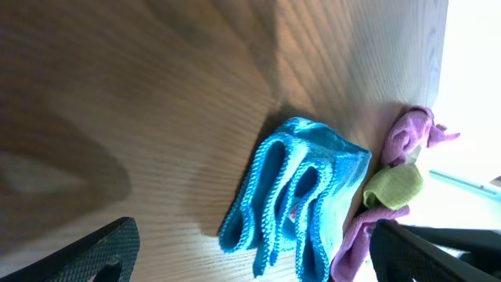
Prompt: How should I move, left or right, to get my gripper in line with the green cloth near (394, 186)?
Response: Right

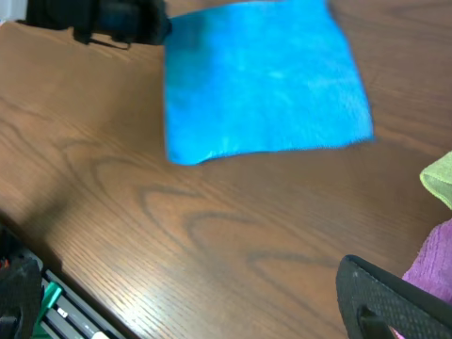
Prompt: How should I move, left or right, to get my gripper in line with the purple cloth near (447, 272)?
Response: Right

